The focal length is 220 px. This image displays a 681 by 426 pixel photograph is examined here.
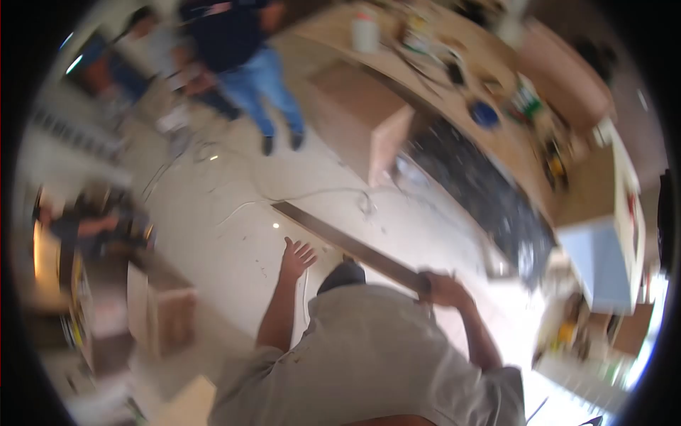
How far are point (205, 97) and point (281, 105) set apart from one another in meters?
0.751

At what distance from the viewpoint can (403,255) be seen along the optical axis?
1.474 meters

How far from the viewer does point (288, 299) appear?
0.537m

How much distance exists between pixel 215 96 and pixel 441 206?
1.960m

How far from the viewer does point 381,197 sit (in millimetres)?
1532

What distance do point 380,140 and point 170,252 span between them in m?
1.945

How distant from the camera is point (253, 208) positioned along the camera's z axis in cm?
153.7

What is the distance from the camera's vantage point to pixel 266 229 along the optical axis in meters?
1.537

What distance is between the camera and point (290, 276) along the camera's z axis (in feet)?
1.936

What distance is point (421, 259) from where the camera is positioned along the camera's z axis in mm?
1453

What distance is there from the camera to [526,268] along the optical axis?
0.927m

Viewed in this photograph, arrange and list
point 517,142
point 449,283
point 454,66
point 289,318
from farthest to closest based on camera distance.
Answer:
point 454,66
point 517,142
point 289,318
point 449,283

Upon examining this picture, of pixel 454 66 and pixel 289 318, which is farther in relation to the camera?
pixel 454 66

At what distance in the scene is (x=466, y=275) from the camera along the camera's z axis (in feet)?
4.621

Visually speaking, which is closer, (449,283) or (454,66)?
(449,283)

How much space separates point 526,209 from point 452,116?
760 millimetres

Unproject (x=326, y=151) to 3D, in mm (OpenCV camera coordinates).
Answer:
(-138, -558, 1598)

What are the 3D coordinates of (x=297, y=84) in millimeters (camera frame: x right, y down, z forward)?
(-284, -854, 1114)

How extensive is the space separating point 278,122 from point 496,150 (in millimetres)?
1502

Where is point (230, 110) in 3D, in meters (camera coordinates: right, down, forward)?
(-0.982, -0.979, 1.500)

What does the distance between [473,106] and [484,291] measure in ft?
4.326

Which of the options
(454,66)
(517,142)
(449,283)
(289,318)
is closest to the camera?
(449,283)
